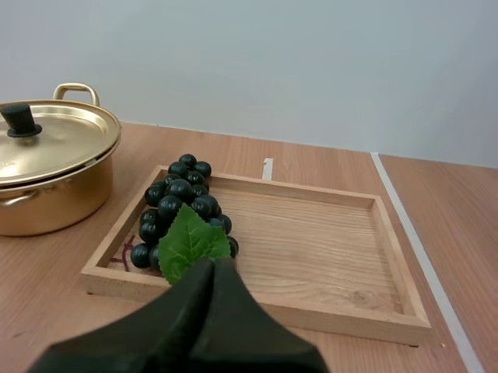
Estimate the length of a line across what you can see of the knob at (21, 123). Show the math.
Actual span ≈ 3.0 cm
Edge pixels: (15, 104), (26, 136)
Span in pixels = √((26 - 15)² + (136 - 104)²) = 34 px
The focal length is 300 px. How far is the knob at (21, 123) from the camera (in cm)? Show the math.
Distance from the camera = focal length × actual span / span in pixels = 300 × 3.0 / 34 = 26.5 cm
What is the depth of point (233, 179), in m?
0.347
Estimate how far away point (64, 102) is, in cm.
35.3
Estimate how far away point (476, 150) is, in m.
0.460
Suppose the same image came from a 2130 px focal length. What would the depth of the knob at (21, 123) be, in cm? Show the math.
Distance from the camera = focal length × actual span / span in pixels = 2130 × 3.0 / 34 = 187.9 cm
